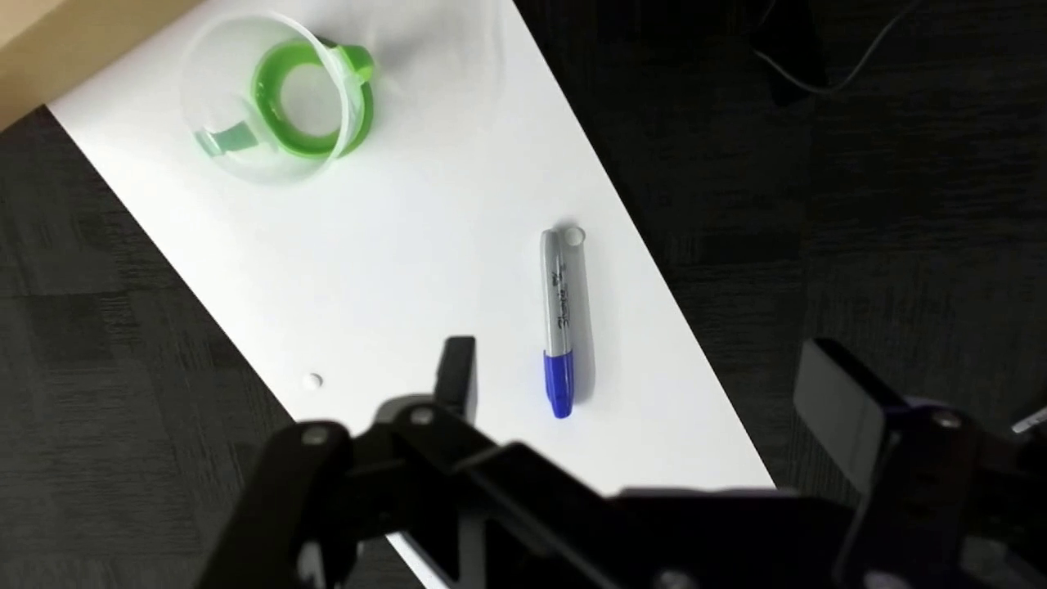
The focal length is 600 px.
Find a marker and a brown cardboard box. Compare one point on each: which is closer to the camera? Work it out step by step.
Marker: at (554, 276), depth ≈ 39.8 cm
Brown cardboard box: at (63, 35), depth ≈ 31.8 cm
Comparison: 31.8 < 39.8
Closer: brown cardboard box
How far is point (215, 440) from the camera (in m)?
1.222
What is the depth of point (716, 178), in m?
0.961
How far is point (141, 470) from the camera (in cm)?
125.9
